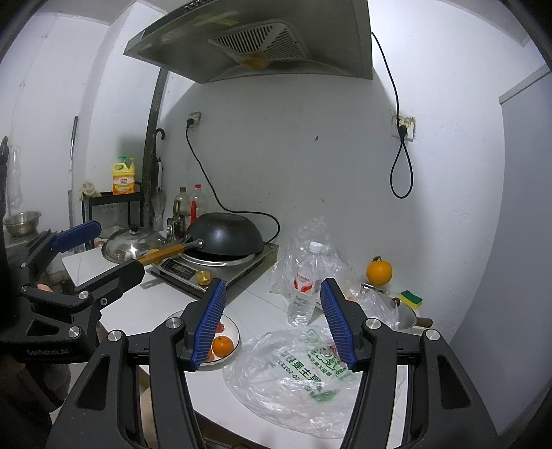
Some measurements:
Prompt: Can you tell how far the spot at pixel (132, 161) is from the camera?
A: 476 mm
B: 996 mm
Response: B

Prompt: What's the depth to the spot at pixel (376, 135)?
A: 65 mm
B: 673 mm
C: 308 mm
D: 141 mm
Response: B

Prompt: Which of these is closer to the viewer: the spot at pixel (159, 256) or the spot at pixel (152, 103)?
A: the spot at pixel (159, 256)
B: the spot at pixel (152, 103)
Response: A

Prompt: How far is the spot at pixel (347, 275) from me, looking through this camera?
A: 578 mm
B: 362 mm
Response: A

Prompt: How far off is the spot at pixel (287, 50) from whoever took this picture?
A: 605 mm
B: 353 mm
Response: A

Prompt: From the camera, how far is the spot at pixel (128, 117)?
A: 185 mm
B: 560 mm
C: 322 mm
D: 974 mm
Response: D

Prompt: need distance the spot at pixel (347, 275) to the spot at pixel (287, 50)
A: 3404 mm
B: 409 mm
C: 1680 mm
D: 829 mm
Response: D

